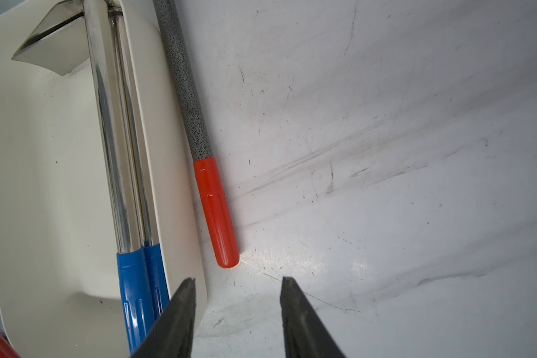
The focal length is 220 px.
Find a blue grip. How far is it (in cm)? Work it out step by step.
Location: (132, 262)
Endpoints: (122, 303), (151, 298)
Apparent size = √((151 − 122)² + (303 − 298)²) = 29 px
Actual size ≈ 2.7 cm
Depth = focal length × actual size ÷ apparent size = 220 × 2.7 ÷ 29 = 20.5 cm
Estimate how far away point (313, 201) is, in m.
0.222
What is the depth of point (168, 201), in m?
0.202
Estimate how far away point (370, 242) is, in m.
0.210
